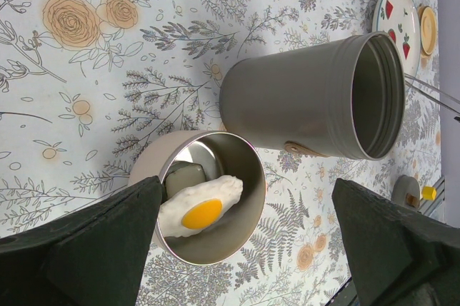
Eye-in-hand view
Input: Distance from the end of the fingers to the fried egg at (200, 204), please.
Options: 10.0 inches | 5.0 inches
Output: 5.0 inches
Input: how far left or right do the fingers have to go to be in line with the small tin at (234, 153)
Output: left by 0.6 inches
Input: would 7 inches of forward travel leave the gripper short of the small tin at (234, 153)
Options: No | Yes
Output: No
